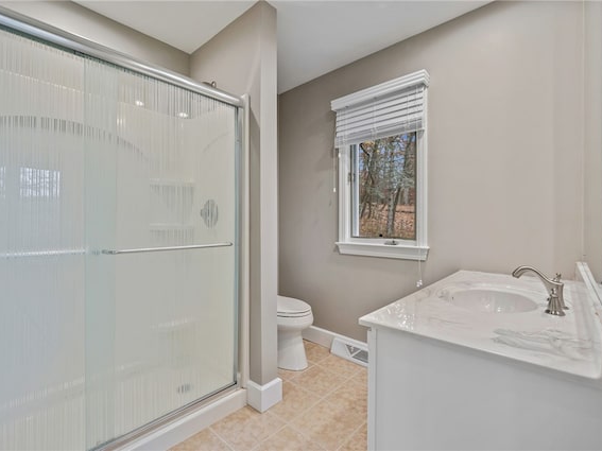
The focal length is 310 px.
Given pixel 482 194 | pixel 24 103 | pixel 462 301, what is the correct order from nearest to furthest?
pixel 24 103, pixel 462 301, pixel 482 194

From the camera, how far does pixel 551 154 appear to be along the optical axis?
1.61m

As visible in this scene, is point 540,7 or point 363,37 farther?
point 363,37

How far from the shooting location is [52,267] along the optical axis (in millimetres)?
1176

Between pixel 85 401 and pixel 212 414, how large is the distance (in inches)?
24.7

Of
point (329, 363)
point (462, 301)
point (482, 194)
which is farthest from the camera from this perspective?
point (329, 363)

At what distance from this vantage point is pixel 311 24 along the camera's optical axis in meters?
2.03

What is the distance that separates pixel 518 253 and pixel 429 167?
73cm

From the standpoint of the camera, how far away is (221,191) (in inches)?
68.3

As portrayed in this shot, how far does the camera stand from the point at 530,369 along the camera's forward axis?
2.36 ft

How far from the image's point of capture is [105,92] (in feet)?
4.24

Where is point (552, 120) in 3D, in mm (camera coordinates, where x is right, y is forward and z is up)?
(1316, 1605, 549)

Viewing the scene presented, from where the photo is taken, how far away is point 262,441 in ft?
4.92

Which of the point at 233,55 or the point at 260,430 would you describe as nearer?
the point at 260,430

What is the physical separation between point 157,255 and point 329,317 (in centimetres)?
161

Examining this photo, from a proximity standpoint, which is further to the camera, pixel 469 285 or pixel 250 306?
pixel 250 306

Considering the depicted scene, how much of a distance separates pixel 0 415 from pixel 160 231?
0.84 meters

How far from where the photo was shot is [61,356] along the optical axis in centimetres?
120

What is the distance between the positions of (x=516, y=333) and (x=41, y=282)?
1605mm

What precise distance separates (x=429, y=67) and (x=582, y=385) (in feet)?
6.48

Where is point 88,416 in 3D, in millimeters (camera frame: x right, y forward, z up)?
(-863, 1257, -778)

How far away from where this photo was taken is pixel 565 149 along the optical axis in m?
1.57

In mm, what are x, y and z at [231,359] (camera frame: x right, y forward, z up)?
(-403, 1803, -783)
